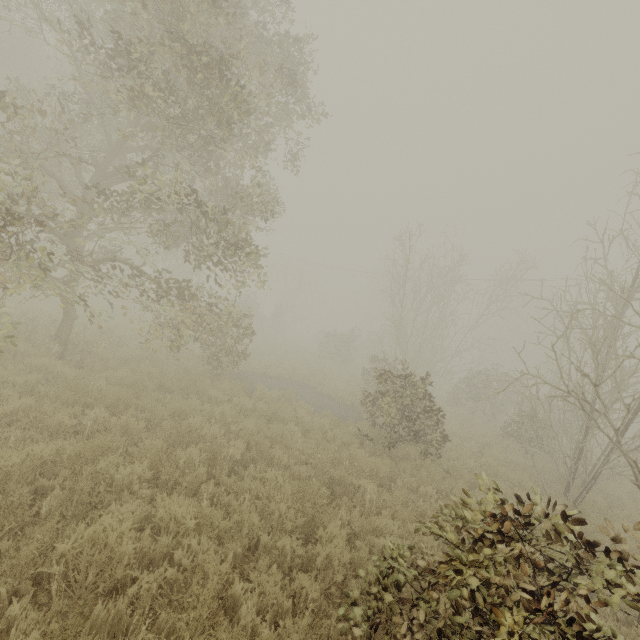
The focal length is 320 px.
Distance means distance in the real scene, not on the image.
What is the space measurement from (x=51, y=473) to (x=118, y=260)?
6.78 m

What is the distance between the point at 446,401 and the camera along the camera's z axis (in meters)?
21.6

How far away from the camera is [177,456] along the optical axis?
543 centimetres

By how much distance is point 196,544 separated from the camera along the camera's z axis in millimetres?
3902

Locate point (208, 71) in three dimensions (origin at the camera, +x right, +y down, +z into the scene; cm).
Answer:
(-222, -496, 638)

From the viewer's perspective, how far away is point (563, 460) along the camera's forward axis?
9.58m

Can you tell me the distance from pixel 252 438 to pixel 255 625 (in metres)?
4.39

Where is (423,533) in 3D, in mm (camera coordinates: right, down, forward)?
(1097, 2263, 3393)

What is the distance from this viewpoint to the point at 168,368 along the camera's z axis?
1138 centimetres

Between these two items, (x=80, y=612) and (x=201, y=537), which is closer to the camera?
(x=80, y=612)

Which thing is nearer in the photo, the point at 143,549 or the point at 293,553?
the point at 143,549

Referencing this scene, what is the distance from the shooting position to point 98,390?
761cm

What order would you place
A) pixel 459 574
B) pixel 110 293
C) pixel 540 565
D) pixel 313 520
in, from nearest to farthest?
pixel 459 574
pixel 540 565
pixel 313 520
pixel 110 293

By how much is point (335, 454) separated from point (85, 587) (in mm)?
4962

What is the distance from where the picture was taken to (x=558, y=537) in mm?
2455

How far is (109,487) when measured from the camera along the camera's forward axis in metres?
4.78

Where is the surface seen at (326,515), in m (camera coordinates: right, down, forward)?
(0.10, 3.15, 5.15)

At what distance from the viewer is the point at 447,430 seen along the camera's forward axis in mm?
14664

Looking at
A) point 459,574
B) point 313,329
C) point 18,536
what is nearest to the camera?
point 459,574

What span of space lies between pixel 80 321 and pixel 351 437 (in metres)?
13.4

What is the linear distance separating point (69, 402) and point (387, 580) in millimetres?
6885

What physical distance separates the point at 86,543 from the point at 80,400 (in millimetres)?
4648

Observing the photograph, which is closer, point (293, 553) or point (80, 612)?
point (80, 612)
